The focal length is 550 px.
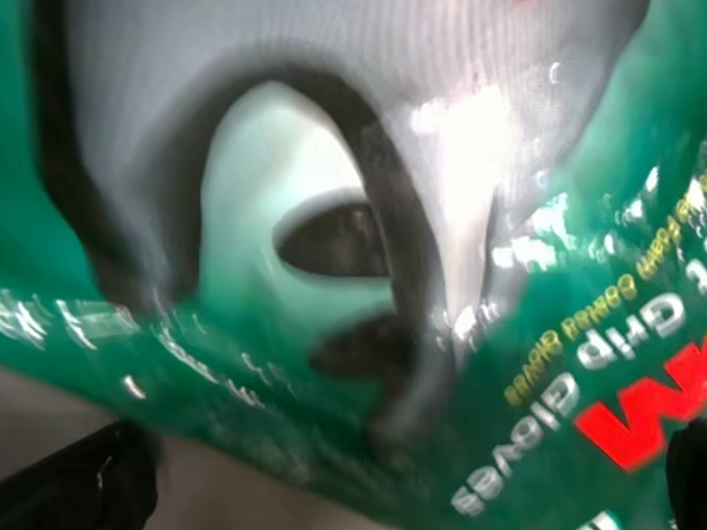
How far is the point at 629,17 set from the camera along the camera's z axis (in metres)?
0.095

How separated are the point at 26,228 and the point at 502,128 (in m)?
0.081

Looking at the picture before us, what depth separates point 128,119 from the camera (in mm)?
90

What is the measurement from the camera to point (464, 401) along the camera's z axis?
10.9 cm

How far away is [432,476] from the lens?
4.40 inches

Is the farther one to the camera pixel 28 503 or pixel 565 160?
pixel 565 160

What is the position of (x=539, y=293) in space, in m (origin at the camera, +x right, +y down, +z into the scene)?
(0.037, 0.006, 0.105)

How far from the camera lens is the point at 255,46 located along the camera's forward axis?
0.289 feet

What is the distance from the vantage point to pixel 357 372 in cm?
10.6

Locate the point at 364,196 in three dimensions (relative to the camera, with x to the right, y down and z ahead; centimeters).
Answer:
(0.2, -1.2, 10.0)

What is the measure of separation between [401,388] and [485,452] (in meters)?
0.023

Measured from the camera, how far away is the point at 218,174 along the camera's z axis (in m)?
0.096

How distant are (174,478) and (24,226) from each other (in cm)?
5.2

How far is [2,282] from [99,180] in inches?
0.86

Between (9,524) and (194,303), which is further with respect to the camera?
(194,303)

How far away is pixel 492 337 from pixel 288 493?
51mm

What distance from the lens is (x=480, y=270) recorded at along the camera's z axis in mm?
105

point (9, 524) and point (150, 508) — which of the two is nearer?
point (9, 524)

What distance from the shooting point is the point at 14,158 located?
3.49 inches

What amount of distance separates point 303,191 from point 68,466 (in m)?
0.054

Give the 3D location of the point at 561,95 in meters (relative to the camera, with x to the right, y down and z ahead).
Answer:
(0.039, -0.032, 0.099)
